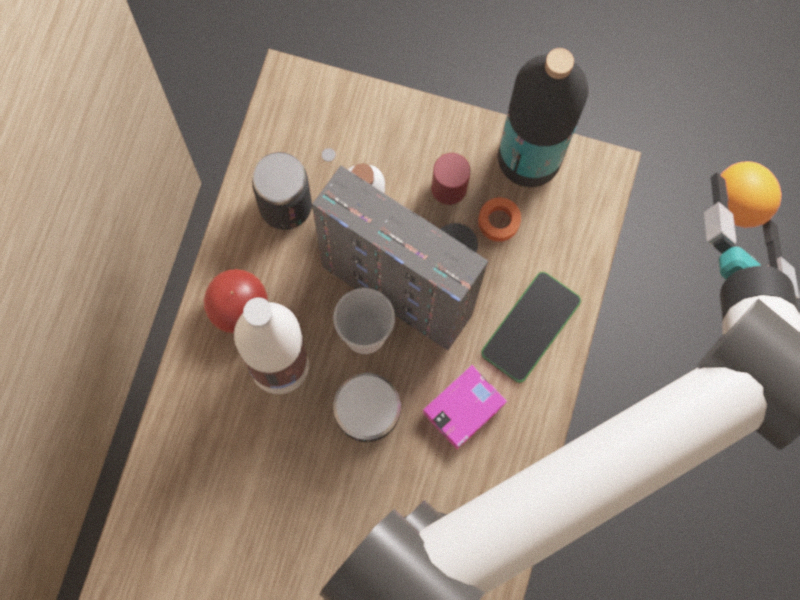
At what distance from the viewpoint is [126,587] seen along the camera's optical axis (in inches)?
63.90

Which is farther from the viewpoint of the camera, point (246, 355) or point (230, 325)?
point (230, 325)

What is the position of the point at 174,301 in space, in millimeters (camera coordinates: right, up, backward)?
(-433, -3, -2504)

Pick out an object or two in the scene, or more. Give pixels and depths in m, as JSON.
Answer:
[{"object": "cylinder", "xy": [450, 178], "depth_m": 1.682}, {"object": "box", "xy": [464, 407], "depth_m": 1.655}]

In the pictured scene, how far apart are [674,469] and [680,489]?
1.291 meters

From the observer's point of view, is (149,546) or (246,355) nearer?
(246,355)

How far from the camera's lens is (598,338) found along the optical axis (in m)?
2.498

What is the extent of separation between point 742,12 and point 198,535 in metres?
1.657

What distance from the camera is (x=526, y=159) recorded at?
1659mm

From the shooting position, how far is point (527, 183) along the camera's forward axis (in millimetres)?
1742

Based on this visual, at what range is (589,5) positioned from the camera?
8.743ft

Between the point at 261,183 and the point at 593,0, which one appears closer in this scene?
the point at 261,183

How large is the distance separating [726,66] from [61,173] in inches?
57.32

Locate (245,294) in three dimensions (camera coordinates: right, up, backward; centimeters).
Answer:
(-19.4, 0.7, -164.0)

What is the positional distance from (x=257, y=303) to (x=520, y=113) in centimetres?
40.0

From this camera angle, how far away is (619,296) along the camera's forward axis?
2.518 meters

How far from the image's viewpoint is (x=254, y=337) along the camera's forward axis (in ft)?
4.797

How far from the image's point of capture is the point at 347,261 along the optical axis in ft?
5.263
